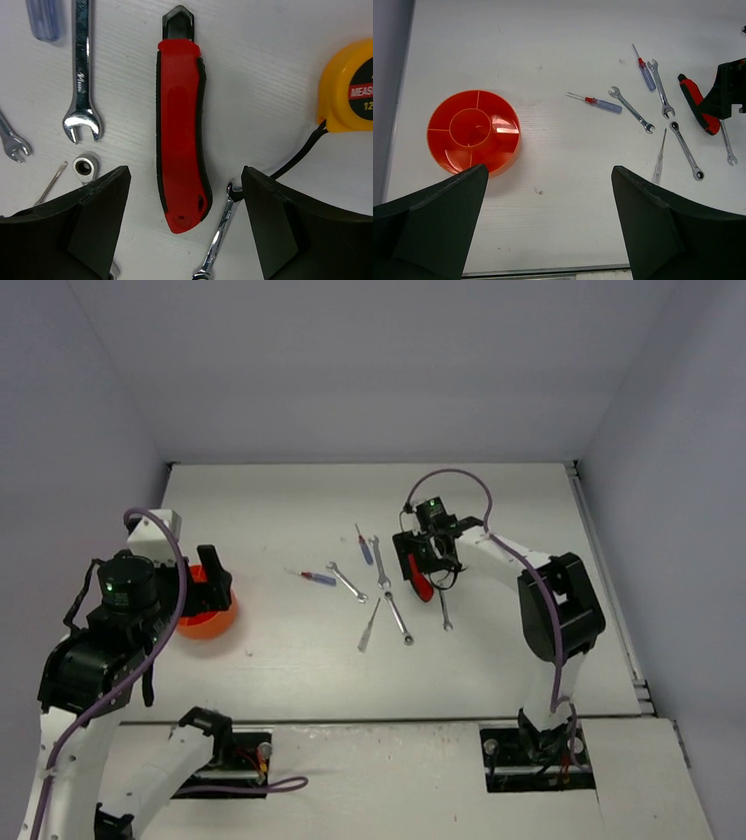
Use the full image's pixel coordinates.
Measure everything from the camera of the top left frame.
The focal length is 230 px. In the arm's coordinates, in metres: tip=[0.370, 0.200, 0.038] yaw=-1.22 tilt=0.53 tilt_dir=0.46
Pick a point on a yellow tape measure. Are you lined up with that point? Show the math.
Yellow tape measure: pixel (353, 93)
Spot straight below the gripper: (185, 164)
Error right in the picture ≈ 0.101 m
Error up in the picture ≈ 0.048 m
Picture right, in the arm's axes = (cos(yaw), sin(yaw)) = (cos(-1.22), sin(-1.22)) = (0.344, -0.939)
Picture up, in the arm's axes = (-sin(yaw), cos(yaw)) = (0.939, 0.344)
Move = error right × picture right + error up × picture up = 0.101 × (0.344, -0.939) + 0.048 × (0.939, 0.344) = (0.080, -0.078) m
Target = tip + move = (0.370, 0.200) + (0.080, -0.078) = (0.450, 0.122) m
Distance to move = √(0.080² + (-0.078)²) = 0.112 m
Lined up (within 0.02 m)? 0.112 ≥ 0.02, so no
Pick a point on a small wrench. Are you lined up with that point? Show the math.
Small wrench: pixel (218, 233)
Spot straight below the gripper: (185, 164)
Error right in the picture ≈ 0.028 m
Error up in the picture ≈ -0.075 m
Picture right, in the arm's axes = (cos(yaw), sin(yaw)) = (cos(-1.22), sin(-1.22)) = (0.344, -0.939)
Picture up, in the arm's axes = (-sin(yaw), cos(yaw)) = (0.939, 0.344)
Move = error right × picture right + error up × picture up = 0.028 × (0.344, -0.939) + (-0.075) × (0.939, 0.344) = (-0.061, -0.052) m
Target = tip + move = (0.370, 0.200) + (-0.061, -0.052) = (0.309, 0.148) m
Distance to move = √((-0.061)² + (-0.052)²) = 0.080 m
Lined up (within 0.02 m)? 0.080 ≥ 0.02, so no
